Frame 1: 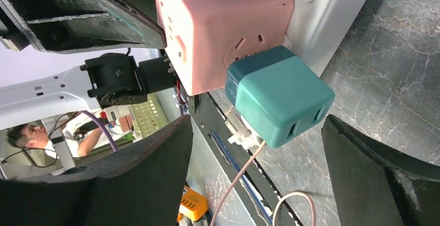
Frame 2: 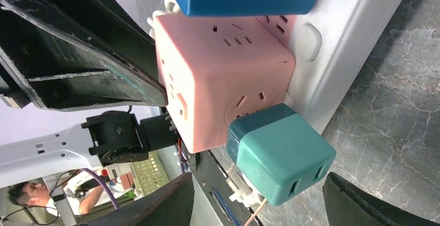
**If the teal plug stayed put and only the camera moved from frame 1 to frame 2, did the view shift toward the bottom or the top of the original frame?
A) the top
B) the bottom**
A

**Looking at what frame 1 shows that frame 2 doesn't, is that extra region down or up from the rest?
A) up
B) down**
B

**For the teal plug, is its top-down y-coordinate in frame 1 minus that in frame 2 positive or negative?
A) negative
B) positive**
A

